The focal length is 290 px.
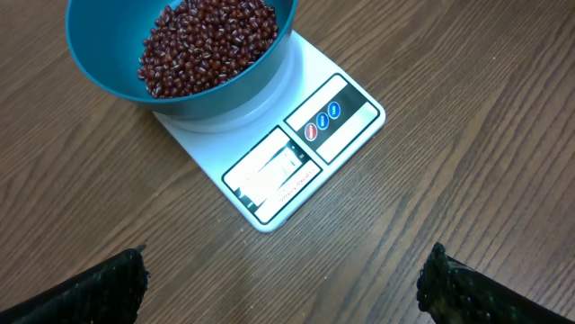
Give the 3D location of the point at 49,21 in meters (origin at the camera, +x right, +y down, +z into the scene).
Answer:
(-0.285, -0.169, 0.345)

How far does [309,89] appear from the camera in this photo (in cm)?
26.1

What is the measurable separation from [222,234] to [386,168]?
0.154 meters

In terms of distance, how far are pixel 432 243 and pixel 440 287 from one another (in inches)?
6.54

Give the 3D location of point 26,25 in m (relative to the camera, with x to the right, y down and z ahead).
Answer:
(-0.313, -0.164, 0.346)

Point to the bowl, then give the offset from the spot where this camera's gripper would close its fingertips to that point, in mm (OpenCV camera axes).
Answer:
(99, 67), offset (-137, -104, 115)

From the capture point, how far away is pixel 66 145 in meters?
0.293

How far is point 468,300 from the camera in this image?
75 mm

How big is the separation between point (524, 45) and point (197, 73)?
1.010 feet

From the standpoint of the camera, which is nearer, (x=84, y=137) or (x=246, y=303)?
(x=246, y=303)

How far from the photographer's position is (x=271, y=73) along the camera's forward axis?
0.214 metres

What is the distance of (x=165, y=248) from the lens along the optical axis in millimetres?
253

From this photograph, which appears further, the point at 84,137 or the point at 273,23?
the point at 84,137

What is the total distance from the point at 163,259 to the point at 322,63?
0.224 m

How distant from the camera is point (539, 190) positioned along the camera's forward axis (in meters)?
0.239

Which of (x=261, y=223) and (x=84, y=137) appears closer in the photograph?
(x=261, y=223)

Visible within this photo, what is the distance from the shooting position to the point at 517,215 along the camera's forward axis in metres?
0.235

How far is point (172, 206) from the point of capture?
0.264 meters
